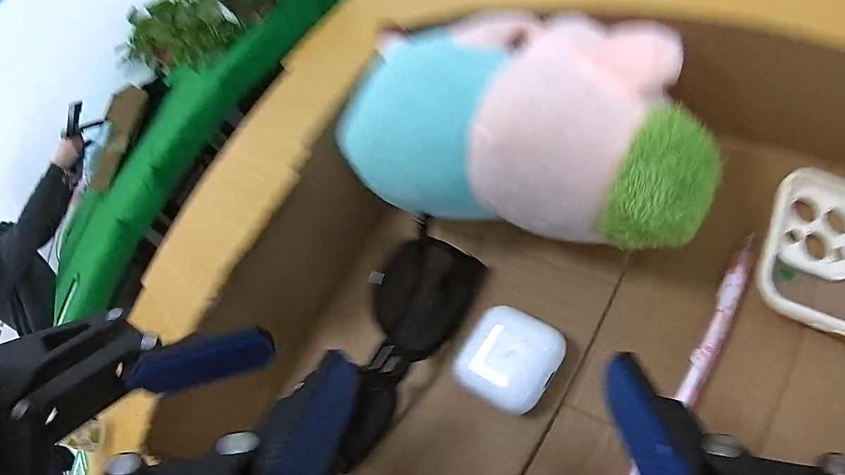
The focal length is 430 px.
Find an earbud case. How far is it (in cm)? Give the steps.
Pixel: (509, 369)
Edges: (483, 400), (534, 316)
Size in pixels = sqrt((534 - 483)^2 + (400 - 316)^2) = 98 px
Actual size: about 4.3 cm
Distance from the camera = focal length * actual size / size in pixels = 430 * 4.3 / 98 = 18.9 cm
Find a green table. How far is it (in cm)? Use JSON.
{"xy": [171, 134], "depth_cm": 79.4}
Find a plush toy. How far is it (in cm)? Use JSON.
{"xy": [527, 151], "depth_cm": 16.1}
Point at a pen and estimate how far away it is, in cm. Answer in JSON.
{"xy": [720, 320], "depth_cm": 16.1}
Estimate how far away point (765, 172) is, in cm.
18.6
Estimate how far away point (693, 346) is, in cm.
16.5
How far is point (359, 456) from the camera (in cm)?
19.3
